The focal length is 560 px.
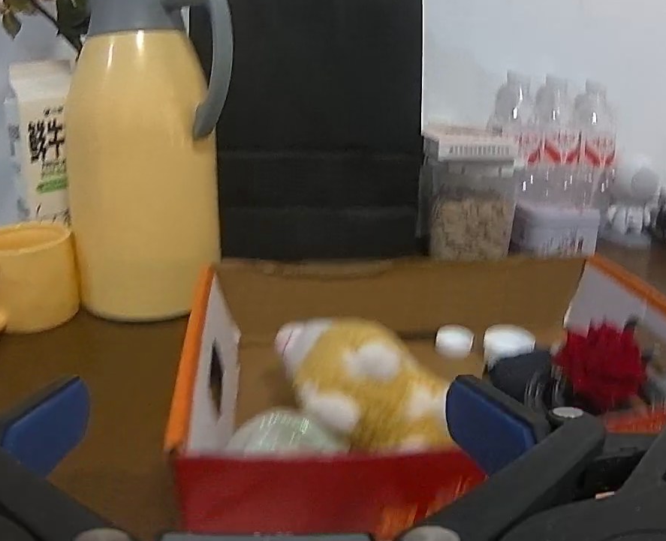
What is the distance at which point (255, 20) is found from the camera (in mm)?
545

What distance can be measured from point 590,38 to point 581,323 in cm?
46.9

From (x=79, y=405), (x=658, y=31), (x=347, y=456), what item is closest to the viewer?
(x=79, y=405)

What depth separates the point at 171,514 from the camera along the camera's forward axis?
0.263 metres

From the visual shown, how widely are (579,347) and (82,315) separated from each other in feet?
1.349

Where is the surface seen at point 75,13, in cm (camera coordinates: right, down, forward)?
(-26.8, -27.2, 50.4)

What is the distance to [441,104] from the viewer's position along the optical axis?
70.3cm

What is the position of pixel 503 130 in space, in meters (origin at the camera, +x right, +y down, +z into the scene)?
(0.222, -0.176, 0.685)

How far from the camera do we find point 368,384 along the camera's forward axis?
0.269 meters

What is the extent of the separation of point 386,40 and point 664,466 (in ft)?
1.818

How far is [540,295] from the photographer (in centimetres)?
46.3

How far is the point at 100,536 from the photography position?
6.0 centimetres

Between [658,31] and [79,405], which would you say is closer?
[79,405]

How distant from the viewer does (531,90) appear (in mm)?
706

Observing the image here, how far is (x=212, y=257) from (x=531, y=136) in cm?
44.3

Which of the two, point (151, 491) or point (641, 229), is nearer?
point (151, 491)

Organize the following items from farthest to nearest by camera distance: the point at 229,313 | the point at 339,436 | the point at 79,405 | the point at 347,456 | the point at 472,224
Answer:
the point at 472,224 > the point at 229,313 > the point at 339,436 > the point at 347,456 > the point at 79,405

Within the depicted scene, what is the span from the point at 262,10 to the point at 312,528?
50.3 cm

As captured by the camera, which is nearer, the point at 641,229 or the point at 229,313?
the point at 229,313

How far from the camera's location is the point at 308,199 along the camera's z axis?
60.7 centimetres

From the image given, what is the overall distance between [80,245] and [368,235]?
309 millimetres

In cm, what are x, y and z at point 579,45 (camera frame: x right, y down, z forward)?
(35.7, -31.0, 69.6)

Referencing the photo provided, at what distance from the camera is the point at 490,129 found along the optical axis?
0.705 meters
